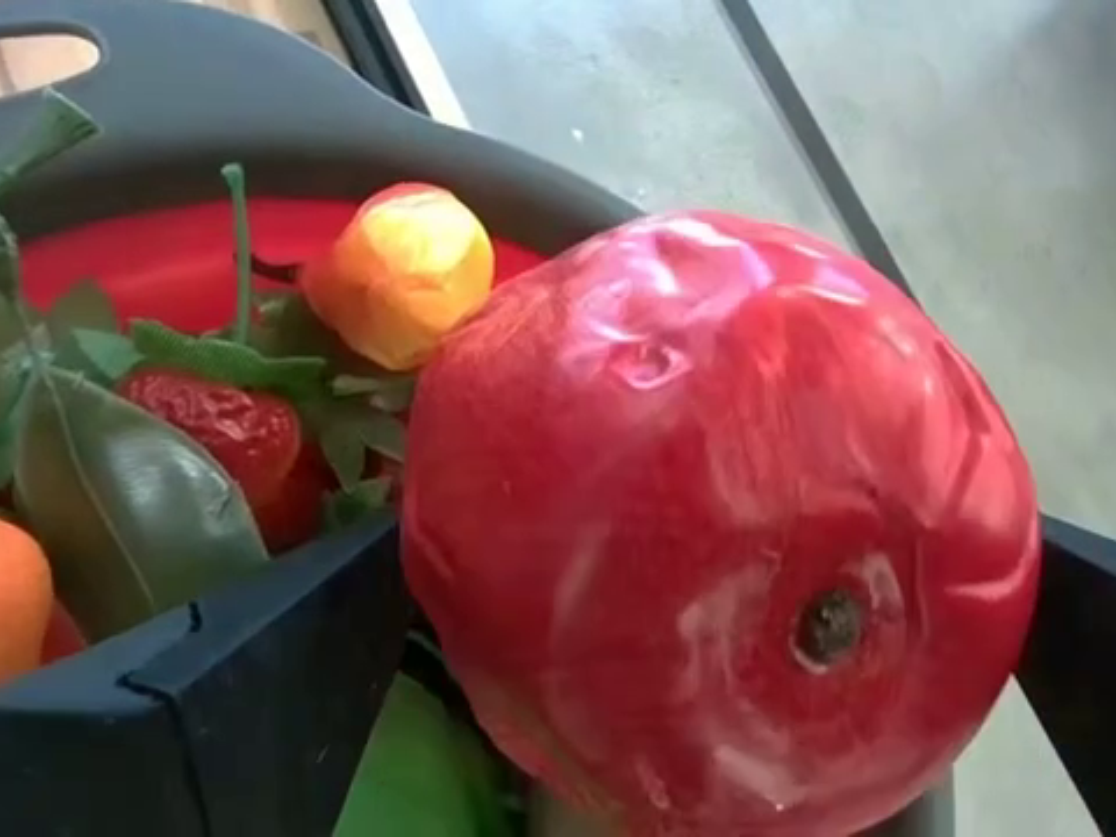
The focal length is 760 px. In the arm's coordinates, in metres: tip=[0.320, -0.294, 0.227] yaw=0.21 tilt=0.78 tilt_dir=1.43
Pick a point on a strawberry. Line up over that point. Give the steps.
Strawberry: at (231, 431)
Where the gripper would land: (714, 544)
Offset right in the picture: about -0.068 m
Offset up in the picture: about 0.016 m
Picture right, in the arm's axes = (cos(yaw), sin(yaw)) = (cos(0.21), sin(0.21)) = (0.978, 0.208)
Picture up, in the arm's axes = (-sin(yaw), cos(yaw)) = (-0.208, 0.978)
Move = offset right * picture right + offset up * picture up = -0.068 * (0.978, 0.208) + 0.016 * (-0.208, 0.978) = (-0.070, 0.002) m
New position = tip + move = (0.320, -0.294) + (-0.070, 0.002) = (0.250, -0.292) m
Length of the move = sqrt((-0.070)^2 + 0.002^2) = 0.070 m
Already lined up (within 0.02 m)? 0.070 >= 0.02, so no
